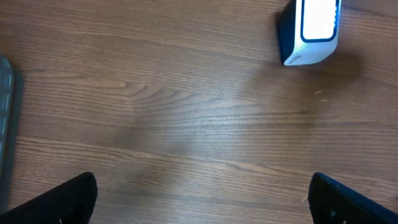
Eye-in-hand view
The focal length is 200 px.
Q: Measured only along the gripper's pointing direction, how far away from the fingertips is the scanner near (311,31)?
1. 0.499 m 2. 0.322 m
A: 2
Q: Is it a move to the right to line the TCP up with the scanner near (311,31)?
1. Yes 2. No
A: 1
